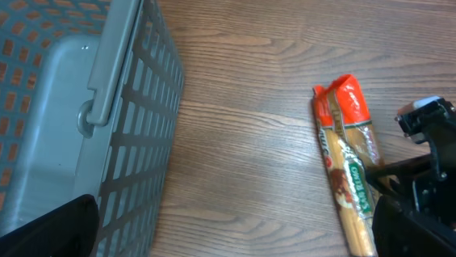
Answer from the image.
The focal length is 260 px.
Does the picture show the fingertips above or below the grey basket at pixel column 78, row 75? below
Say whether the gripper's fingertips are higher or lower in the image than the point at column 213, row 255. higher
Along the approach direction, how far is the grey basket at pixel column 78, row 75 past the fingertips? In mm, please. approximately 357 mm
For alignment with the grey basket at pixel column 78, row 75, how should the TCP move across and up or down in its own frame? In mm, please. left 260 mm, down 59 mm
